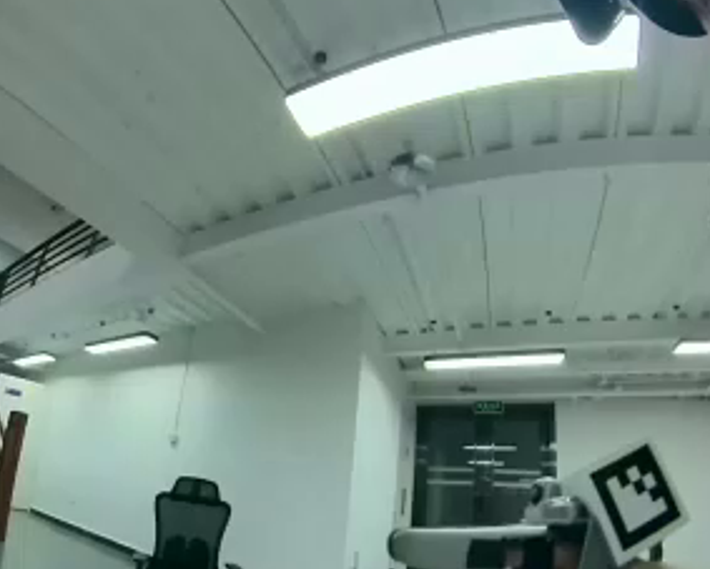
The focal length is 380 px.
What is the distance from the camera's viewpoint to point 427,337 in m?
3.824

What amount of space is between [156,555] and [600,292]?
3.807 m

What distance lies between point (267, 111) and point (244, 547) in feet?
10.009

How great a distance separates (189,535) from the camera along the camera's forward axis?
73.04 inches

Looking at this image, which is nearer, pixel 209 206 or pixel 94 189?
pixel 94 189

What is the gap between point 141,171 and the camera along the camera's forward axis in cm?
210.0

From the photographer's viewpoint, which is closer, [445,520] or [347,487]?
[347,487]

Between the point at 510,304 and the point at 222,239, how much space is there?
7.805 ft

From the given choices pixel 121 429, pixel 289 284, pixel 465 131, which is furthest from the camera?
pixel 121 429

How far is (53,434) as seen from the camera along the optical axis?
3.922 metres

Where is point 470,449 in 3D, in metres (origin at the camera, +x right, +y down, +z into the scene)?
(1.629, 2.123, 4.787)

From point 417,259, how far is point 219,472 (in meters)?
2.437

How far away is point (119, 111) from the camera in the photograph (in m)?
1.742

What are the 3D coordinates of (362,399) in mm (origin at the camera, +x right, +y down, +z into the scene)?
(80, 917, 2989)

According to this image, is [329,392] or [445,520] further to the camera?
[445,520]

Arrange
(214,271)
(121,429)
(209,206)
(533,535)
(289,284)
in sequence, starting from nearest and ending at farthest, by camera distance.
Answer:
(533,535) → (209,206) → (214,271) → (289,284) → (121,429)

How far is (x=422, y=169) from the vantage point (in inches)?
66.61

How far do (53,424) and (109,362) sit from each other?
4.639ft

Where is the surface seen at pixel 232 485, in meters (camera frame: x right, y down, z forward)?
(-1.023, 1.695, 2.797)

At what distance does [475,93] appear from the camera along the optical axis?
69.55 inches

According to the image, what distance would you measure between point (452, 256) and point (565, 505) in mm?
2667

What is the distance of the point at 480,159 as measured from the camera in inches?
79.46

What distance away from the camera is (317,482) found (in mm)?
2606
